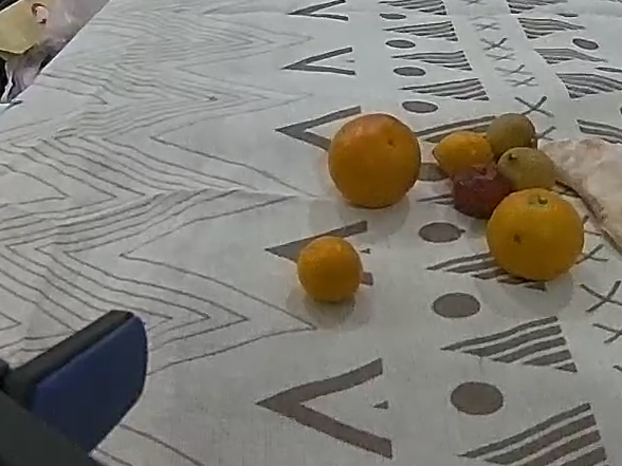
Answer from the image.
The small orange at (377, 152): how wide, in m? 0.041 metres
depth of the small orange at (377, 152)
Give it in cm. 34.3 centimetres
